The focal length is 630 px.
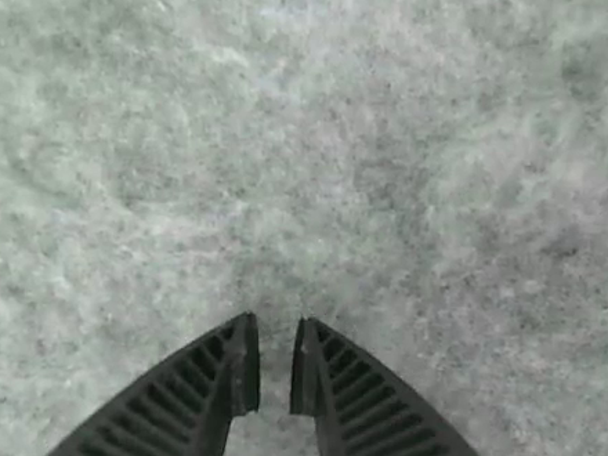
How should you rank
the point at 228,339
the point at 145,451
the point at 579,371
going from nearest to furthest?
the point at 145,451 → the point at 228,339 → the point at 579,371

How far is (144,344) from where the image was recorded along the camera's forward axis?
0.12 metres

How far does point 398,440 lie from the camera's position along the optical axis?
0.294ft

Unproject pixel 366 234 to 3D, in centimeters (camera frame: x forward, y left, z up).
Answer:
(12.9, -1.3, -0.1)

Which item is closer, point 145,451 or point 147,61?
point 145,451

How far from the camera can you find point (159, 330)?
125 millimetres

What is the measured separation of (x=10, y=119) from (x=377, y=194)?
2.89 inches

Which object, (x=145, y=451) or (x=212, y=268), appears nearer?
(x=145, y=451)

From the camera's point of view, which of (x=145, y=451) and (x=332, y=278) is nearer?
(x=145, y=451)

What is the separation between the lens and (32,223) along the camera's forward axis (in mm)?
121

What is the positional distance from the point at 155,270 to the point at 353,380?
1.78 inches

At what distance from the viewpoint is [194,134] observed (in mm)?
124

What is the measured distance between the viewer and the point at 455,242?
5.17 inches

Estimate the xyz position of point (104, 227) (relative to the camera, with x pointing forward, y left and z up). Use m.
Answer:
(0.123, 0.039, 0.000)

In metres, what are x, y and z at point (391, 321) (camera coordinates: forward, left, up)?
(0.131, -0.018, -0.019)

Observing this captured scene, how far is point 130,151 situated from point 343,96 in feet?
0.14

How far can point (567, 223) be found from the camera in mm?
134

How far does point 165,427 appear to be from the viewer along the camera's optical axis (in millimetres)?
94

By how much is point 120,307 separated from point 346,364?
0.05 metres

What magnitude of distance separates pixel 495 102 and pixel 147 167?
0.07m

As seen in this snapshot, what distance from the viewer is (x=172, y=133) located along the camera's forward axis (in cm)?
12.3

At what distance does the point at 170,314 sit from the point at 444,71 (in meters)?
0.07

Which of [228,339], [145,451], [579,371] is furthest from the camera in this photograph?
[579,371]
